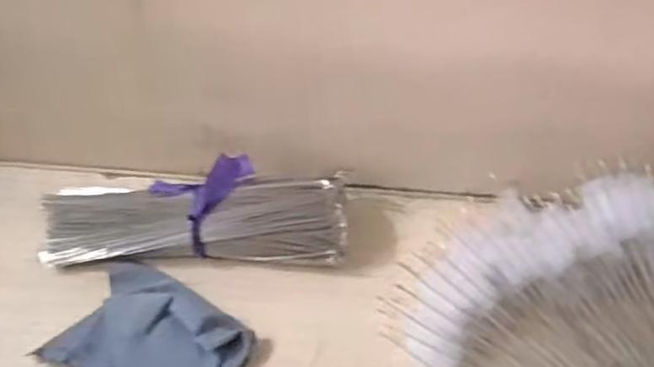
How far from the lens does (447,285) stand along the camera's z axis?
52.1cm

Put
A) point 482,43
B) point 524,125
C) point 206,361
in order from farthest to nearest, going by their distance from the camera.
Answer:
1. point 524,125
2. point 482,43
3. point 206,361

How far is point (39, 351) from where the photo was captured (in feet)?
1.689

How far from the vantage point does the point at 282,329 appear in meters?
0.544

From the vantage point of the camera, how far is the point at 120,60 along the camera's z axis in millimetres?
557

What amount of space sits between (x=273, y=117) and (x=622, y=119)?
1.026 feet

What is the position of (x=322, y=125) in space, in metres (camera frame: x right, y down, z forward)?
(-0.004, -0.053, 0.587)

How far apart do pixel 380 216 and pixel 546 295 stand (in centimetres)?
16.7

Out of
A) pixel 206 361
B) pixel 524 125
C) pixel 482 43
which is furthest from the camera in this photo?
pixel 524 125

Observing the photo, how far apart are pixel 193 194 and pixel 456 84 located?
25.3cm

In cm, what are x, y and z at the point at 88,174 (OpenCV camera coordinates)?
(-23.3, -0.9, 63.9)

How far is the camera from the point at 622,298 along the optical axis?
0.531 m

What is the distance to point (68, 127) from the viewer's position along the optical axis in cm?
61.8

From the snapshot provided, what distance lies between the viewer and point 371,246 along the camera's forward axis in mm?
596

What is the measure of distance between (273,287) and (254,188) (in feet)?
0.302

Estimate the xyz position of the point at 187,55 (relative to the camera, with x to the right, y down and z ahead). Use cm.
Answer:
(-11.8, -10.8, 54.7)

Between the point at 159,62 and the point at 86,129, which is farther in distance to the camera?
the point at 86,129

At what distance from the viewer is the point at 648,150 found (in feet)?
1.922

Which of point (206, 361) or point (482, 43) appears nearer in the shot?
point (206, 361)

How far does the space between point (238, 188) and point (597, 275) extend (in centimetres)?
30.6

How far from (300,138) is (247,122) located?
0.167 feet

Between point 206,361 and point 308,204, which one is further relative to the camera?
point 308,204

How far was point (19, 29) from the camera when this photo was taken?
0.564 meters
